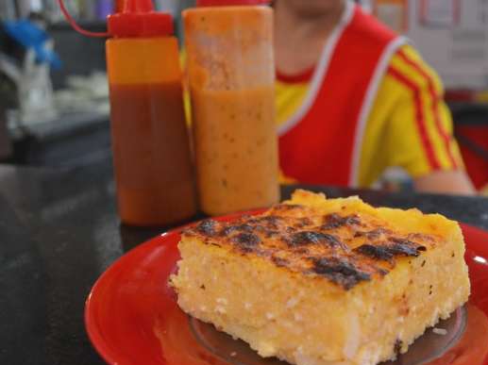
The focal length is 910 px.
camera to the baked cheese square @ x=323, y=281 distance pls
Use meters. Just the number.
0.387
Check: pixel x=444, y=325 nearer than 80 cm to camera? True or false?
True.
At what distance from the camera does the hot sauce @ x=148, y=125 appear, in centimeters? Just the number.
58.2
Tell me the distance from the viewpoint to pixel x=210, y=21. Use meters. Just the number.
0.570
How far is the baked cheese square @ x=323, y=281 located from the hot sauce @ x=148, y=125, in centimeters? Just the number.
23.8
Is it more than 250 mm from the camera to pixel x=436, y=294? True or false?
True.
